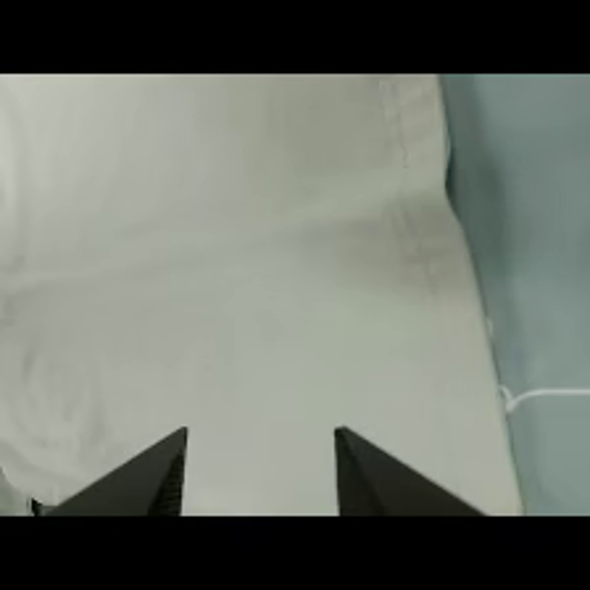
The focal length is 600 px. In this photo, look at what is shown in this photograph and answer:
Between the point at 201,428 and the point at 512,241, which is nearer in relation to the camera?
the point at 512,241

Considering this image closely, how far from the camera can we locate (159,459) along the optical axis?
0.165m

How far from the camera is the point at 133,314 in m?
0.342

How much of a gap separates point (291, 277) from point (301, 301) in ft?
0.037

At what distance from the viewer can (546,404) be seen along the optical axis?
203mm

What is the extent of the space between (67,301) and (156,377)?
0.088 metres

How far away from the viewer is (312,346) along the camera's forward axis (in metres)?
0.263

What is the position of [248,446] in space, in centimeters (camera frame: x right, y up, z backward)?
(-0.4, -6.0, -30.7)

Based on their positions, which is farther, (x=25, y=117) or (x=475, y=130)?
(x=25, y=117)

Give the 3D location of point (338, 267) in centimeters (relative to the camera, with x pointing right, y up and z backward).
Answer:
(3.3, 2.4, -24.3)

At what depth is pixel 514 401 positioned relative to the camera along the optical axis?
0.210 metres

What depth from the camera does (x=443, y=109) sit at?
7.82 inches

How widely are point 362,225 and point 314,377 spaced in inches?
2.87

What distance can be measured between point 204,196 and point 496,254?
13.7 cm

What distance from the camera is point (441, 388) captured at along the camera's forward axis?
0.228 metres

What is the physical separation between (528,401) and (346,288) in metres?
0.079

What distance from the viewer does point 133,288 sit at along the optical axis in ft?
1.101

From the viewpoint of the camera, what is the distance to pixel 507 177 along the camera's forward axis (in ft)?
0.629

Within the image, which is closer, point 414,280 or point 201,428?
point 414,280

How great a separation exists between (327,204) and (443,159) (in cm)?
5.0

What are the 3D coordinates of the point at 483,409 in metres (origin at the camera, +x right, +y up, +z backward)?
(0.082, -0.030, -0.219)
